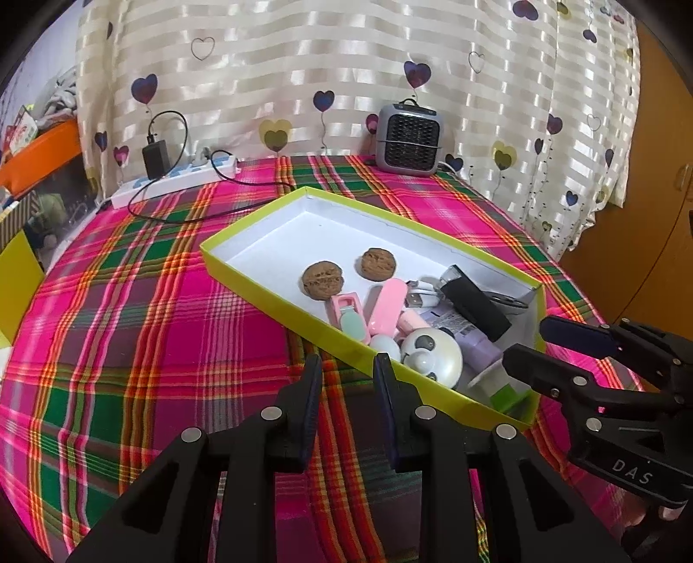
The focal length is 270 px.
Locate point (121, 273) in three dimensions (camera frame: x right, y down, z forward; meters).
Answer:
(-0.254, -0.023, 0.221)

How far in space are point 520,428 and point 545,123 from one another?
702mm

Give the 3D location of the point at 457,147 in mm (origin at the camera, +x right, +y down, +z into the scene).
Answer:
(256, -341, 511)

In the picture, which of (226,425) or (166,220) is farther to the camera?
(166,220)

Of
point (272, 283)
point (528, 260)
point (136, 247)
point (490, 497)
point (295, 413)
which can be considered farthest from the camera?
point (528, 260)

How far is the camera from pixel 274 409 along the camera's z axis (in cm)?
8.0

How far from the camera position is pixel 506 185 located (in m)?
0.568

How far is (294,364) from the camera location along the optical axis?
173mm

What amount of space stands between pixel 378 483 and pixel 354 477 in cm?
1.4

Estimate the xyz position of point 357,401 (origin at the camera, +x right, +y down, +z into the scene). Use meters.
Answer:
(0.007, 0.067, 0.158)

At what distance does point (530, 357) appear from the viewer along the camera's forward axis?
10.8cm

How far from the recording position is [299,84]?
37.6 cm

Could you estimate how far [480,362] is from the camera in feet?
0.511

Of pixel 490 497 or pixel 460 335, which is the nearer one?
pixel 490 497

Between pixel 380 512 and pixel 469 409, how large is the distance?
3.04 inches

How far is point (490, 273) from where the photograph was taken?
23.1 cm

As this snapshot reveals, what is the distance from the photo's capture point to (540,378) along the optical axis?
0.097m

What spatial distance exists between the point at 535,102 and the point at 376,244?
1.927 feet

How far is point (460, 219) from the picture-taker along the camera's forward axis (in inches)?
13.50

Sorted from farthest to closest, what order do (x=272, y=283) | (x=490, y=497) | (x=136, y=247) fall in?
(x=136, y=247) > (x=272, y=283) > (x=490, y=497)

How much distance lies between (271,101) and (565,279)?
1.859ft

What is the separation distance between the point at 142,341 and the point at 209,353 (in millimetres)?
67

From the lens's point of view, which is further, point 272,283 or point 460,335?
point 272,283
